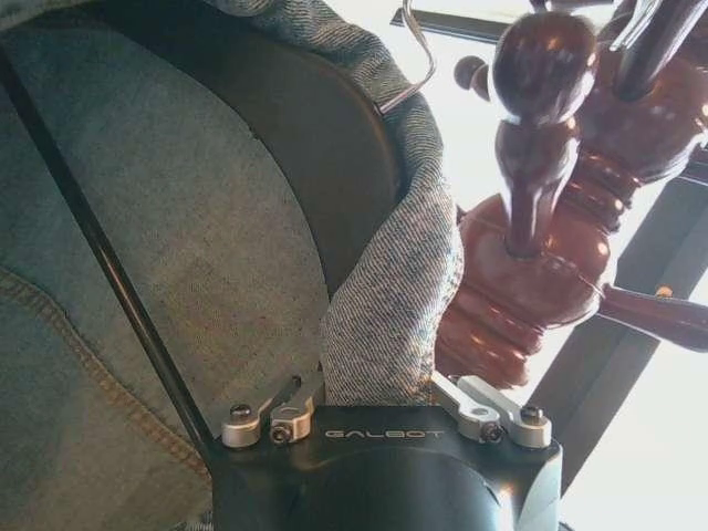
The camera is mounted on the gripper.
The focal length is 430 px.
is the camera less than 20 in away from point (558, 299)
Yes.

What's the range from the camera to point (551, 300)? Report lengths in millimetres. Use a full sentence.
Point (551, 300) sits 232 mm from the camera.

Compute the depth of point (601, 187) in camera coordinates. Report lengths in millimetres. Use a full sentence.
Relative to the camera, point (601, 187) sits at a depth of 234 mm.

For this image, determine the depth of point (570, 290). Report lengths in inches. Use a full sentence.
Looking through the camera, point (570, 290) is about 9.0 in away.

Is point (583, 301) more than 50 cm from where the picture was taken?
No.

